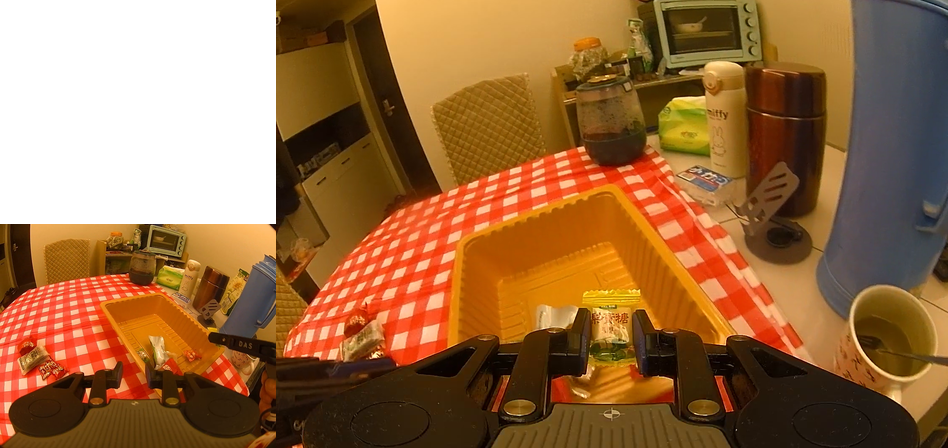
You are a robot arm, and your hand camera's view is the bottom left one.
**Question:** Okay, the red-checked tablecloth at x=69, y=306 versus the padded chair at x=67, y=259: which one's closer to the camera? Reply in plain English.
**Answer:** The red-checked tablecloth.

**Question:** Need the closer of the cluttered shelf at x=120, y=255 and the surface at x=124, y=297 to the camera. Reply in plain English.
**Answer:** It looks like the surface at x=124, y=297 is nearer.

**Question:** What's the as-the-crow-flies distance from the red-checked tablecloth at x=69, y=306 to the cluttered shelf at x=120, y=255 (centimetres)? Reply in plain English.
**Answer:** About 76.9 cm.

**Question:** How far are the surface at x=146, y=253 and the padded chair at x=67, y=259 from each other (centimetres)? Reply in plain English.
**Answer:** Best guess: 80.3 cm.

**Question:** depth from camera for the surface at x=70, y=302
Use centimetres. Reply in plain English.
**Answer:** I'd estimate 41.6 cm.

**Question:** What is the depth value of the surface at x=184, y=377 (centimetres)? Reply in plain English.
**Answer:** 9.0 cm, roughly.

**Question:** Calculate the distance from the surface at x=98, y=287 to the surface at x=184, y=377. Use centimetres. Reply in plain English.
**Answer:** ~50.8 cm

